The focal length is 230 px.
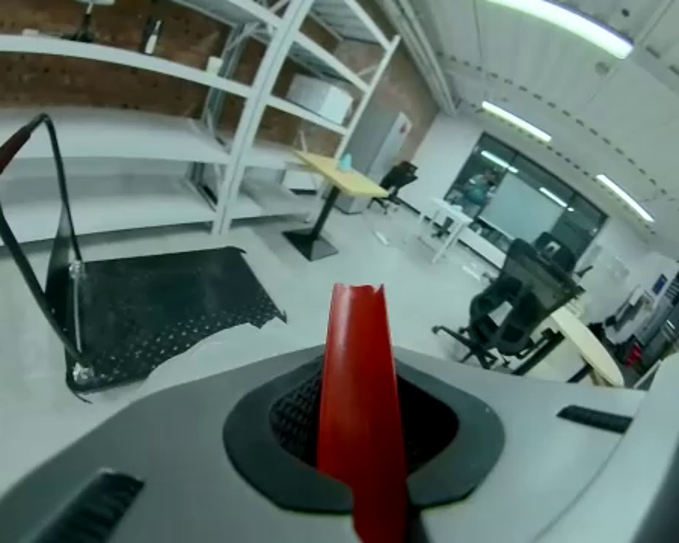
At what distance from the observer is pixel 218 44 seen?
107.5 cm

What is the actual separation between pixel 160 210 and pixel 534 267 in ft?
7.925

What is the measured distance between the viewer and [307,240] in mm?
2121

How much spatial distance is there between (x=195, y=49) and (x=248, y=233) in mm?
1509

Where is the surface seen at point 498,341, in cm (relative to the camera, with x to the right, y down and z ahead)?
(105.0, 50.6, 134.3)

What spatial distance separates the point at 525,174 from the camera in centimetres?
412.2

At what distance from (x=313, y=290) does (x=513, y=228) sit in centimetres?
540.6

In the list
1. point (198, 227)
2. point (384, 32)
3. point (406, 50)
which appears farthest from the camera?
point (406, 50)

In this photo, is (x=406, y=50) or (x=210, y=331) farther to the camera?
(x=406, y=50)

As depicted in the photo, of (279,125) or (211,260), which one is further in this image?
(279,125)

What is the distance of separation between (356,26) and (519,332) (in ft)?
8.789

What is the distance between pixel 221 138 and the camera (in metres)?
1.502

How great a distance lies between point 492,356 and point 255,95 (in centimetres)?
268.4

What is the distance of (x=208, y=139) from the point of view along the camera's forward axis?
127.4 cm

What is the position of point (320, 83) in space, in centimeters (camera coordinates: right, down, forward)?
(-16.7, -147.9, 143.5)

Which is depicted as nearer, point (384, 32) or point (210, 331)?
point (210, 331)

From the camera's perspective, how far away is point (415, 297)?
2.242 metres

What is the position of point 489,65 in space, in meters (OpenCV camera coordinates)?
(2.220, -2.929, 2.103)

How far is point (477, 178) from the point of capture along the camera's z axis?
11.524 ft

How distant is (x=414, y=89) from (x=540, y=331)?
4157 mm

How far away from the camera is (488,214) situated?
485.2 centimetres

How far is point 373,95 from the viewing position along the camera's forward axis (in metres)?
2.646

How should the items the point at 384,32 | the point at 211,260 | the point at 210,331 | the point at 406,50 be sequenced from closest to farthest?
the point at 210,331 < the point at 211,260 < the point at 384,32 < the point at 406,50
